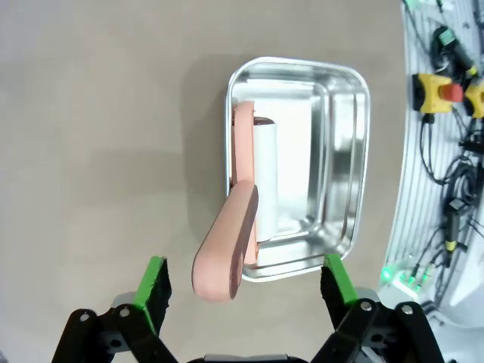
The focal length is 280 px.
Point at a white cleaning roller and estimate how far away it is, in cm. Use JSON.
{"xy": [265, 126], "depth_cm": 20.6}
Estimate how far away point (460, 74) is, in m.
0.475
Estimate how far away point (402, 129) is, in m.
0.301
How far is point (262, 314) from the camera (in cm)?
32.0
